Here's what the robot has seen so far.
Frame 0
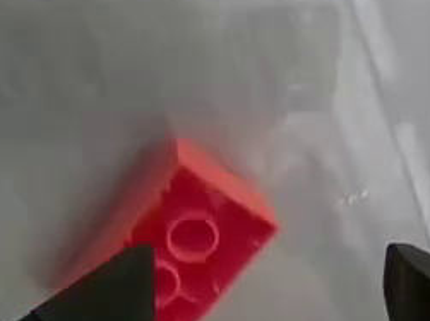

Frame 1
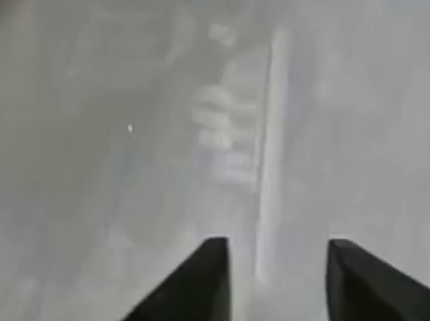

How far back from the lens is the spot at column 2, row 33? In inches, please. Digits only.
9.2

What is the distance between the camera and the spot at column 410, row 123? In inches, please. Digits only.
10.2

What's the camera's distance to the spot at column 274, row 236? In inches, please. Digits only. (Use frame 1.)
8.7

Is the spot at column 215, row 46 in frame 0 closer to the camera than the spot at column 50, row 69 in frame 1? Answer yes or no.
yes

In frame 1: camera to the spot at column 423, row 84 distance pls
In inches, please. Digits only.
10.7

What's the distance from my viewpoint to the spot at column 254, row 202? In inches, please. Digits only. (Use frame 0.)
5.7

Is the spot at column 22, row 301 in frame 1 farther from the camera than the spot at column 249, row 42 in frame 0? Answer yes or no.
yes

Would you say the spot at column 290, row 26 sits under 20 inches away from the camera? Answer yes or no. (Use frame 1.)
yes

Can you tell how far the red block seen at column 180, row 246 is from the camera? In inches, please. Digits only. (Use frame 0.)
5.3

